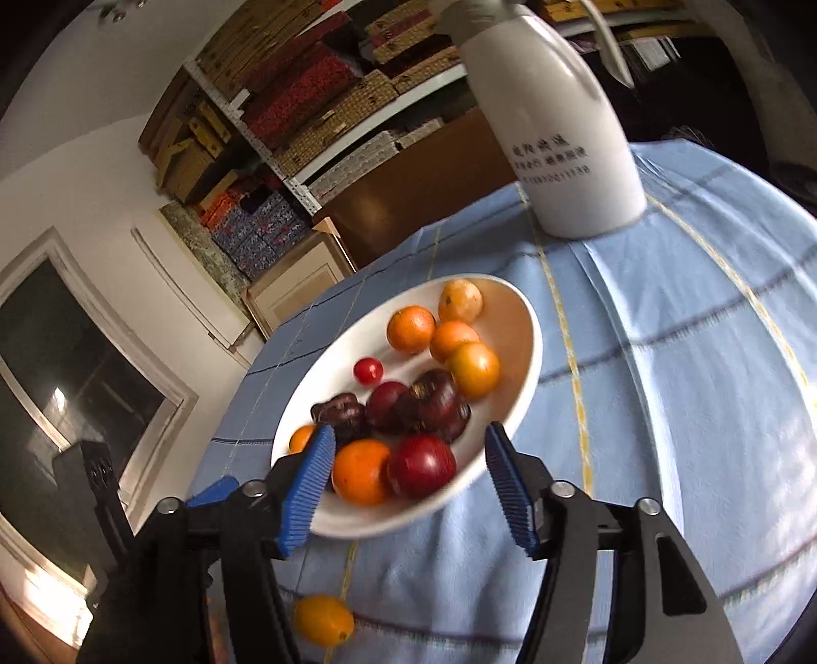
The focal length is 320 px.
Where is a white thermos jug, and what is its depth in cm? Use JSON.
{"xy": [551, 118], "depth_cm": 20.2}
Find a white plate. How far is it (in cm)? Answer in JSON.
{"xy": [506, 326], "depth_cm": 23.4}
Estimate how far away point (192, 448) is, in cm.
105.6
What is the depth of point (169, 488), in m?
0.892
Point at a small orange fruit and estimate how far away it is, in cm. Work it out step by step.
Location: (472, 365)
Edges: (463, 345), (488, 392)
Size in pixels = √((488 - 463)² + (392 - 345)²) = 53 px
True size ≈ 3.5 cm
Distance = focal length × true size / size in pixels = 320 × 3.5 / 53 = 21.1 cm
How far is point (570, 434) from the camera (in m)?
0.161
